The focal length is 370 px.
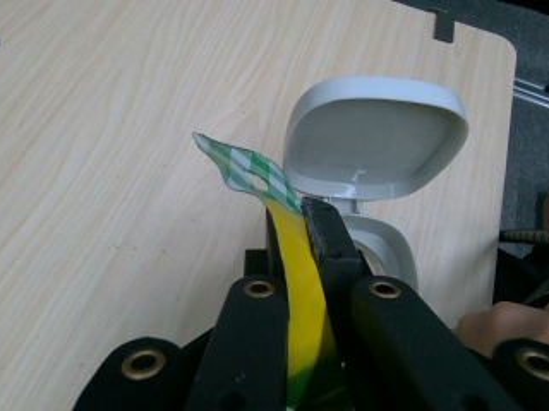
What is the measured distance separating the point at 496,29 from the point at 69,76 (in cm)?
151.7

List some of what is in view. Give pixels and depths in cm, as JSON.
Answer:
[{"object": "grey open-lidded plastic container", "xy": [373, 149], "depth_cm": 17.6}]

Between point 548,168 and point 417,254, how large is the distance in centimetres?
110.7

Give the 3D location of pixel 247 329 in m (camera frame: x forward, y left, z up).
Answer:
(0.061, 0.004, -0.021)

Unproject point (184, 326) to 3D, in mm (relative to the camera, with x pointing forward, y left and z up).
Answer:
(266, 65, -87)

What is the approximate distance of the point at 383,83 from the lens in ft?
0.454

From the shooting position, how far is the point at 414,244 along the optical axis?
1.022ft

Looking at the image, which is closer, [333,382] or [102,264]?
[333,382]

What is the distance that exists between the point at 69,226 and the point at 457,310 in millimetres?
311

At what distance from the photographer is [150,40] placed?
37.1 centimetres

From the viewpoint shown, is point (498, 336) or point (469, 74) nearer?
point (498, 336)

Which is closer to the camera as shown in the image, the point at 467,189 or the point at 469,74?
the point at 467,189

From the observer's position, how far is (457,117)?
0.478ft

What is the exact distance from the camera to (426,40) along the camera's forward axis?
16.06 inches

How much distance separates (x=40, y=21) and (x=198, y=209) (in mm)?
267

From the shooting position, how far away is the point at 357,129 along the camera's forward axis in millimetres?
161

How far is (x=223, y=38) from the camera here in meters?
0.381

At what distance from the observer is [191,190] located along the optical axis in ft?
1.016
